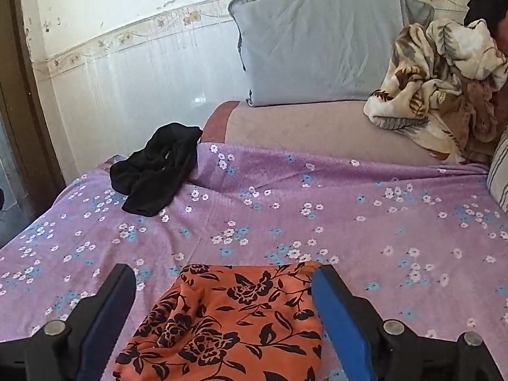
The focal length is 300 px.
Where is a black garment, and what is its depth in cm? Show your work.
Position in the image: (155, 171)
Edges: (127, 195), (199, 138)
Apparent size = √((199 − 127)² + (195 − 138)²) = 92 px
True size ≈ 28.3 cm
Depth = focal length × true size / apparent size = 300 × 28.3 / 92 = 92.3 cm
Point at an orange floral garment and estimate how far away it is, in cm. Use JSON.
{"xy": [228, 349], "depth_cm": 31.3}
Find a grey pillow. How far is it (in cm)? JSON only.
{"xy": [316, 47], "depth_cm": 79.8}
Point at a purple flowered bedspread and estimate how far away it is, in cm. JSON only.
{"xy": [421, 242], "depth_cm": 48.4}
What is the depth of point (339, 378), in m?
0.29
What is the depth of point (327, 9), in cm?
75.6
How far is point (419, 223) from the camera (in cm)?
53.4
